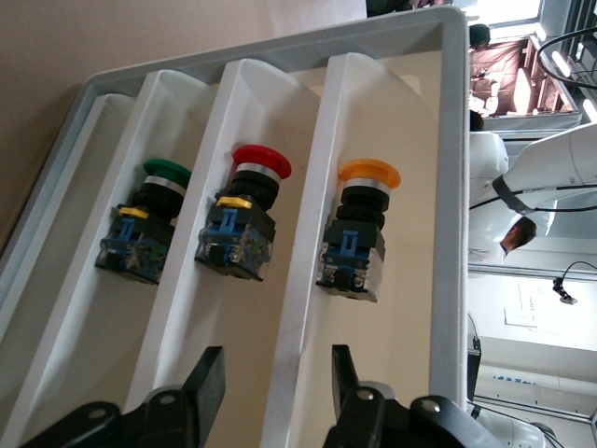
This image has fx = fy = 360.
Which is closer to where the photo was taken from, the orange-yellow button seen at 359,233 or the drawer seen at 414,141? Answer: orange-yellow button
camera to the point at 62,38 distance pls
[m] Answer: 0.276
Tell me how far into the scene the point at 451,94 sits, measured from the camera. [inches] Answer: 6.7
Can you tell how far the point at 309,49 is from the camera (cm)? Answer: 22.0
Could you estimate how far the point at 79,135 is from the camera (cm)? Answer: 27.5
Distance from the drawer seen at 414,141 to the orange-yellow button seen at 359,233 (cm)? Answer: 7.5
